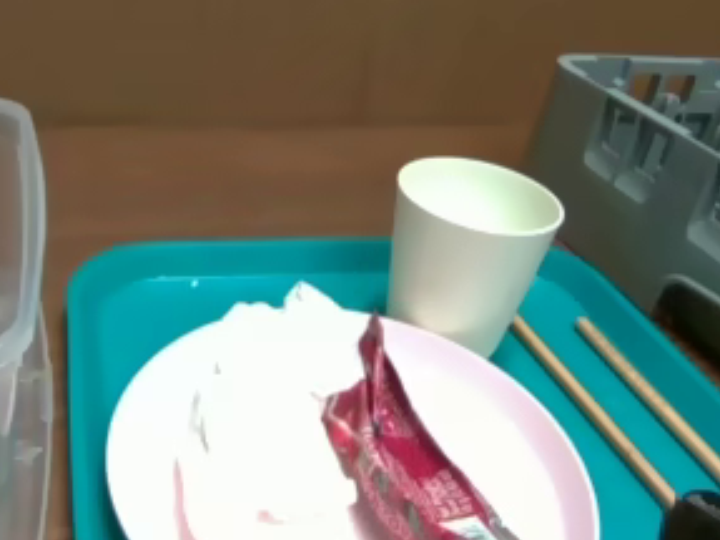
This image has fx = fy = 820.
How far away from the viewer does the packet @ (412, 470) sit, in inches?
12 inches
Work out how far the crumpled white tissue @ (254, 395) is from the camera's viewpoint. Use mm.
335 millimeters
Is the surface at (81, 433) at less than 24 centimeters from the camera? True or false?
false
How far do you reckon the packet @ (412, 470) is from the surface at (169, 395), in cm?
10 centimeters
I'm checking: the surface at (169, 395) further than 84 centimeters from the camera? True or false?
false
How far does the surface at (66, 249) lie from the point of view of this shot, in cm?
45 centimeters
